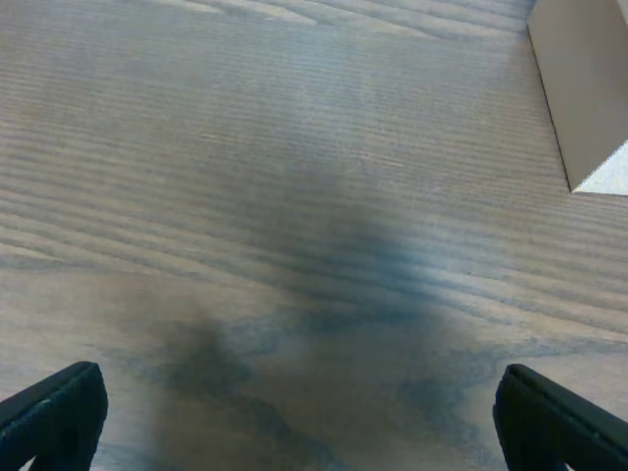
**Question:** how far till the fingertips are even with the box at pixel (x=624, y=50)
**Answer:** 127mm

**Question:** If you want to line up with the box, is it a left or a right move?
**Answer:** Right

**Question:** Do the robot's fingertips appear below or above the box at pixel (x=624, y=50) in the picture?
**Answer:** Below

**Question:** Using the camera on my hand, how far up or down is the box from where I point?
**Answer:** 64mm up

